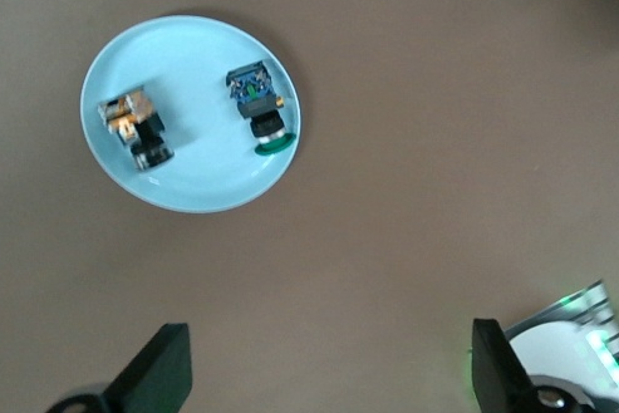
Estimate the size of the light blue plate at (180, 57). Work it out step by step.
Real size ≈ 18.4 cm
Opposite edges: (80, 114), (299, 114)
Apparent size = 299 - 80 = 219 px
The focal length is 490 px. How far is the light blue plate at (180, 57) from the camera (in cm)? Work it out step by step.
Depth = focal length * real size / apparent size = 490 * 18.4 / 219 = 41.2 cm
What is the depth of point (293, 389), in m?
0.61
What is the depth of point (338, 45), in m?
0.44
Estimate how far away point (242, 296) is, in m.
0.54
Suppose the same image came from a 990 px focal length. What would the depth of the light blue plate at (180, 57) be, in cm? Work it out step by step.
Depth = focal length * real size / apparent size = 990 * 18.4 / 219 = 83.2 cm
